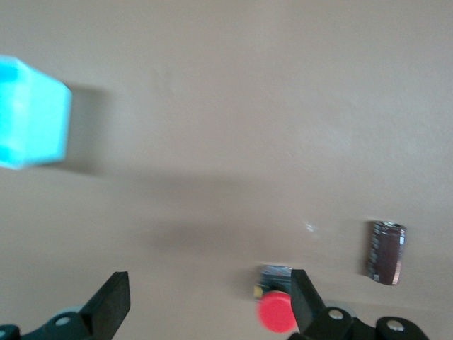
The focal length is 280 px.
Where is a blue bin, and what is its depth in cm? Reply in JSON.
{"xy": [35, 100], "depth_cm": 29.8}
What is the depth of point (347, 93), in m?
0.301
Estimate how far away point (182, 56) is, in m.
0.324
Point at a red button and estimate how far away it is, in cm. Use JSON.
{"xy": [276, 315], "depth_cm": 25.2}
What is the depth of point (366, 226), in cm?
30.8
